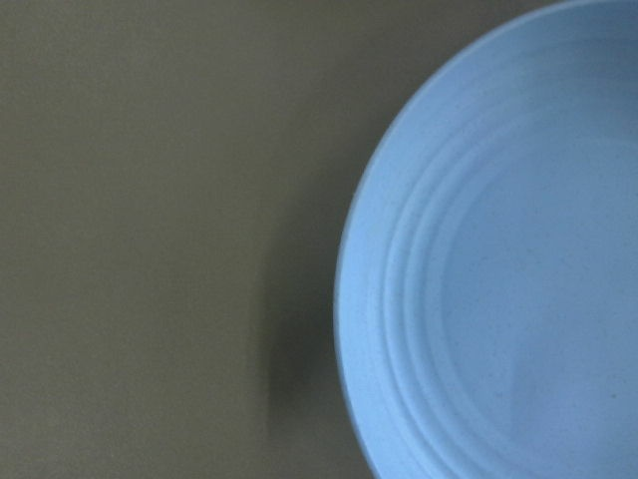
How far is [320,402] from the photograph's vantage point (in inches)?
6.84

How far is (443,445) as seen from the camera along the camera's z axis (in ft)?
0.559

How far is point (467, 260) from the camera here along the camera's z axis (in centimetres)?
17.6

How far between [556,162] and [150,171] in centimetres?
15.5

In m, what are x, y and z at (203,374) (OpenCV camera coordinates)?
(-0.043, 0.049, 0.171)

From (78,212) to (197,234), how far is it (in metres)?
0.043

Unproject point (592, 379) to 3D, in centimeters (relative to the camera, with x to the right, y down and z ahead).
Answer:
(10.7, 5.4, 18.1)

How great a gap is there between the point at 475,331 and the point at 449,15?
0.404 ft

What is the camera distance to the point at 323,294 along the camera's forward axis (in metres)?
0.175

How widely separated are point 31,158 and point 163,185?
1.88 inches

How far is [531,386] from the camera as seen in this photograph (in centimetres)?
17.9

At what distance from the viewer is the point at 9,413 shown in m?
0.165

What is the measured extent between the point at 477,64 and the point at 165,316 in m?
0.143

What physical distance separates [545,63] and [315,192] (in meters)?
0.099

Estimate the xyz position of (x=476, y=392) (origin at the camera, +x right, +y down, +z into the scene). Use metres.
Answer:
(0.059, 0.057, 0.176)

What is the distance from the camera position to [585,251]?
18.2 centimetres

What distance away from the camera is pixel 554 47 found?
0.172m

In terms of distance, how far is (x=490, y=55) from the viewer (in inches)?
6.44
